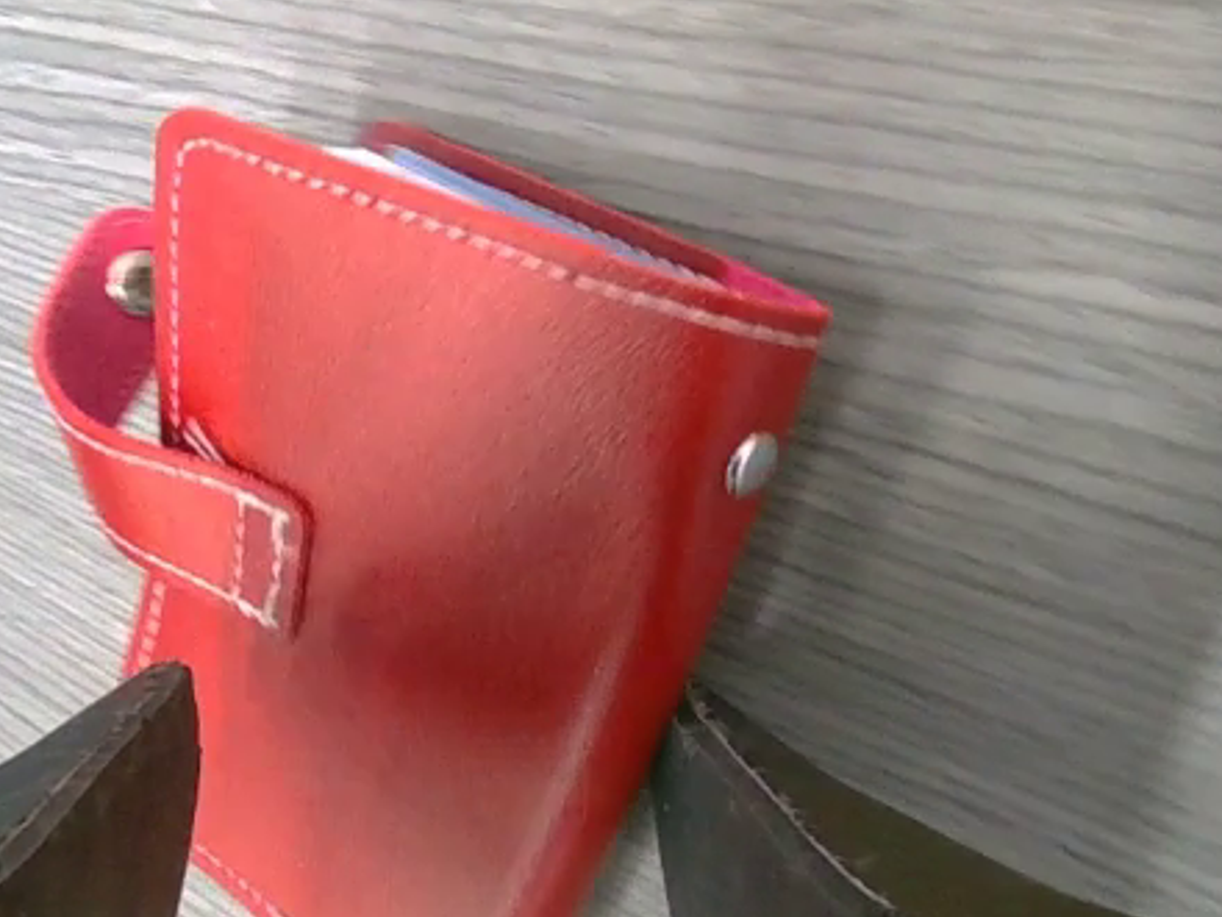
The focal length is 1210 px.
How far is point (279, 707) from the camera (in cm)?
15.7
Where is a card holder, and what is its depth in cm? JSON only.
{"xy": [434, 504], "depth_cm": 13.5}
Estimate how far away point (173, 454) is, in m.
0.152
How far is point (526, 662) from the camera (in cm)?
13.4
